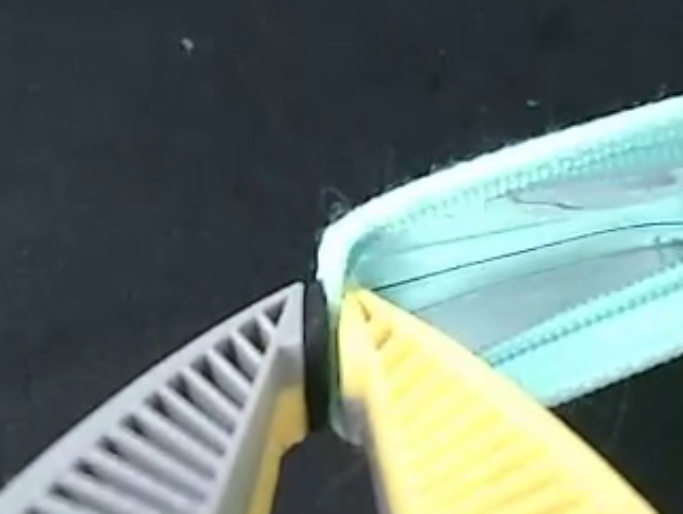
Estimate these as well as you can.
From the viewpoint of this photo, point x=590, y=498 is 8.8 centimeters away.
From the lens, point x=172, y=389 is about 10.8 centimeters away.
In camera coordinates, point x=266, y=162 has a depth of 35.7 centimeters.
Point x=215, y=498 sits 9.3 centimeters from the camera.
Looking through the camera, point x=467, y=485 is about 9.2 centimeters away.
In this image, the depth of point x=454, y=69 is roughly 36.1 centimeters.
